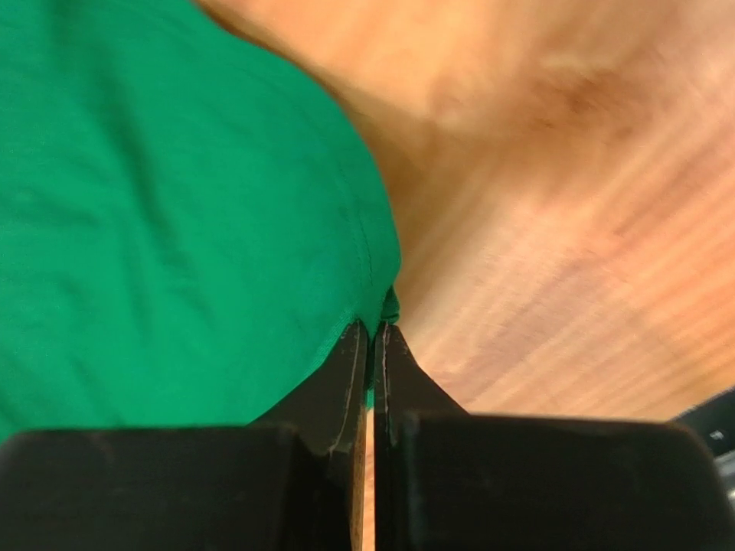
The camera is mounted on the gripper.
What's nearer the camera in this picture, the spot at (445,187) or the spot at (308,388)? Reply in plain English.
The closer one is the spot at (308,388).
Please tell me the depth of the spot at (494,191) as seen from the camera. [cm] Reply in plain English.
Somewhere near 19.2 centimetres.
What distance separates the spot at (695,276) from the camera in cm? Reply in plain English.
Estimated at 17.4 centimetres.
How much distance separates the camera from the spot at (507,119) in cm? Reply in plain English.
Close to 17.8 centimetres.
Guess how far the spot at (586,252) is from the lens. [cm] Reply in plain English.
That's 18.7 centimetres.
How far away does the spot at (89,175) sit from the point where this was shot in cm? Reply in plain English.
Approximately 27.3 centimetres.
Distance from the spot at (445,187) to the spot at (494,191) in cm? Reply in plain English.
approx 2.0 centimetres
